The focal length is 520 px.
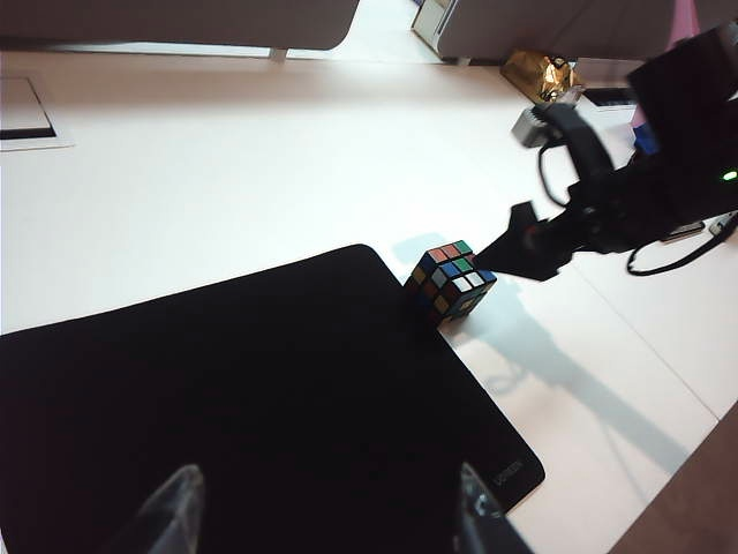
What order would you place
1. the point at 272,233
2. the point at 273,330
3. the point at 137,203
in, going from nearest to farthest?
the point at 273,330 → the point at 137,203 → the point at 272,233

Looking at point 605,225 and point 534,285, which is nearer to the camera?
point 605,225

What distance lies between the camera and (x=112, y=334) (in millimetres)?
391

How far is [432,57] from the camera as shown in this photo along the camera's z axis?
98.1 centimetres

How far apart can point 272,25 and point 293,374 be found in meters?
0.49

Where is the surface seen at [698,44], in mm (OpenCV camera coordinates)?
(190, -139, 312)

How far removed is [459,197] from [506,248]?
0.28m

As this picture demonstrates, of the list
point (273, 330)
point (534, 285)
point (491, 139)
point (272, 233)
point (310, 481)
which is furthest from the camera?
point (491, 139)

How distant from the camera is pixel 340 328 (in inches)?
18.75

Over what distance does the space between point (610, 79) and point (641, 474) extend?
108.4cm

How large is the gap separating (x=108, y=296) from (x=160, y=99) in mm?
281

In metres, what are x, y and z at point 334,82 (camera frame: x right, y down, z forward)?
(-0.065, -0.289, 0.775)

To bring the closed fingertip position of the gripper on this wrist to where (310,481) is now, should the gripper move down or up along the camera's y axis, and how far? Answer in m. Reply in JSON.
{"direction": "down", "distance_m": 0.108}

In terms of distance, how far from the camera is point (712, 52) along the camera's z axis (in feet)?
1.02

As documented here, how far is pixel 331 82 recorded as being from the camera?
2.528ft

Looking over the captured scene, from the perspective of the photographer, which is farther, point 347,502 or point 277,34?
point 277,34

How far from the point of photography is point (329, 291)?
1.641 feet

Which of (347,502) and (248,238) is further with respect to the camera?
(248,238)

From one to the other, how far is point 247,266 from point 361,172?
22.9 centimetres

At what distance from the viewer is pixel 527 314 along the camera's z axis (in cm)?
59.9

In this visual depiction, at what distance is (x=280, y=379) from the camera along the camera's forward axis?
0.42 m

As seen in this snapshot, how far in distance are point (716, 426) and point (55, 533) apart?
65.6cm

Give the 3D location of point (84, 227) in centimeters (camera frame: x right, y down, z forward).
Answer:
(-24.8, -4.3, 44.4)

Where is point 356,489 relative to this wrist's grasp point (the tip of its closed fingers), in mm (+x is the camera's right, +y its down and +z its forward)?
(-7, 117, 290)

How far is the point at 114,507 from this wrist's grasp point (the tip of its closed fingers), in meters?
0.29

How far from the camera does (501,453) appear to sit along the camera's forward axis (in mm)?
454

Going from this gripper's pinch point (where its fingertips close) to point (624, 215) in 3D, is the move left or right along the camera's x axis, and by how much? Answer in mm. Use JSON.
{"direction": "right", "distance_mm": 187}
